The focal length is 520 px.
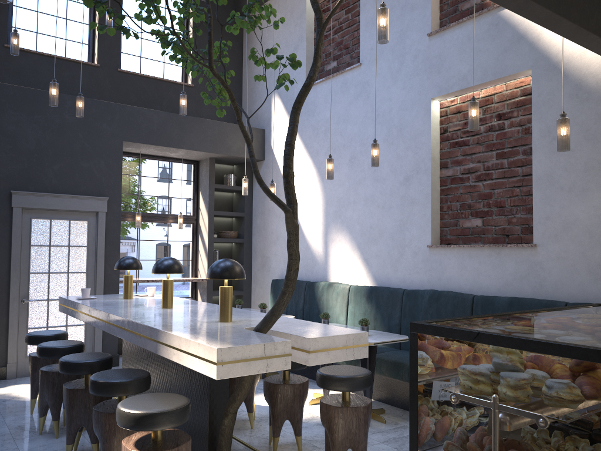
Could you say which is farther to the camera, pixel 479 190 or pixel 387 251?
pixel 387 251

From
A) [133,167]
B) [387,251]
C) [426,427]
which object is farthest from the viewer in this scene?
[133,167]

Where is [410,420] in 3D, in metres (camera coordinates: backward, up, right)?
(-1.56, -0.57, 0.33)

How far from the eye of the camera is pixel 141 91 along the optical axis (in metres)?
7.95

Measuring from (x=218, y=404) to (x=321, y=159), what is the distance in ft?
14.2

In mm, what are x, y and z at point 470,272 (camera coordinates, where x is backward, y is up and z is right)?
(-5155, -413, 1683)

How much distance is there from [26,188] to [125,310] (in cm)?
317

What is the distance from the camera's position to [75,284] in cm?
660

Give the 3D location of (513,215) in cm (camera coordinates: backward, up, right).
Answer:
(-496, 14, 203)

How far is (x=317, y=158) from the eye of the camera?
7.22 meters

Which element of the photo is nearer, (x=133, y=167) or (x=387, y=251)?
(x=387, y=251)

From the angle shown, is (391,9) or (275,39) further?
(275,39)

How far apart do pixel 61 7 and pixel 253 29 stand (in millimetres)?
5546

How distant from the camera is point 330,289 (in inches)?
261

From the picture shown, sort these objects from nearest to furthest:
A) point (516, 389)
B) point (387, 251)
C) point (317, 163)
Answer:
point (516, 389)
point (387, 251)
point (317, 163)

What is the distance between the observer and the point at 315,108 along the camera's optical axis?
7301mm

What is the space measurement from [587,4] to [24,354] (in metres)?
6.52

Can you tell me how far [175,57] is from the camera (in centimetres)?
312

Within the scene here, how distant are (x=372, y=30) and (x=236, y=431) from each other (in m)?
4.85

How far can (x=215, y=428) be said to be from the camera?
3.47 m

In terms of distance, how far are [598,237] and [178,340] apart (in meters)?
3.39

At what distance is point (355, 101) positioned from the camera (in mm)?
6618

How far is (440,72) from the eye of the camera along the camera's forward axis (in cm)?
554
